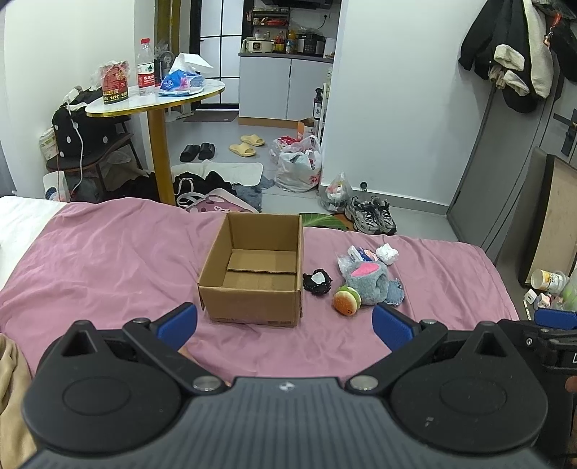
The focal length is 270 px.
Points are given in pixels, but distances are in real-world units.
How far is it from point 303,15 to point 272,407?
2986 mm

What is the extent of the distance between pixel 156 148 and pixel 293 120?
1757mm

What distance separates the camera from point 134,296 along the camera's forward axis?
1.465 ft

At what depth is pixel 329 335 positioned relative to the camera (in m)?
0.430

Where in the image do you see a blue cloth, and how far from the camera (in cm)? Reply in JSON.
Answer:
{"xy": [395, 292], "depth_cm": 48.5}

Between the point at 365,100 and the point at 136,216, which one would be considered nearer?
the point at 136,216

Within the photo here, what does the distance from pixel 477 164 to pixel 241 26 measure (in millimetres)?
2576

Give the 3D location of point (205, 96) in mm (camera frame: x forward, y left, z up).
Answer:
(736, 253, 457)

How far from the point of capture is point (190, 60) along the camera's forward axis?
26.97 inches

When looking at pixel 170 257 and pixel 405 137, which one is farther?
pixel 405 137

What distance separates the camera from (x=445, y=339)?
0.080 meters

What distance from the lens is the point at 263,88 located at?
2.221 m

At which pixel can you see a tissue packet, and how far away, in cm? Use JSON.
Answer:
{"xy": [360, 254], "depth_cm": 52.1}

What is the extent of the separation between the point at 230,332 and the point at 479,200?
1.491m

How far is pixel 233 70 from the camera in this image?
2.492m

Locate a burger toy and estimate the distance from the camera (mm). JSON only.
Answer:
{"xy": [347, 298], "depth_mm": 438}

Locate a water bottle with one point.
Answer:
(145,66)

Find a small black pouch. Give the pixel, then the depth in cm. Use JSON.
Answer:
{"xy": [317, 281], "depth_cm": 50.2}

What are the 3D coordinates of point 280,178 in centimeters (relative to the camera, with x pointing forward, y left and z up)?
(157.1, 2.9, 37.8)

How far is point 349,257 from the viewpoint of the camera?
0.537 m

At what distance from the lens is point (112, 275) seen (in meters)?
0.479

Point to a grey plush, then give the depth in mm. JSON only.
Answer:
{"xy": [367, 281], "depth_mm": 443}

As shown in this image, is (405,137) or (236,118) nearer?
(405,137)
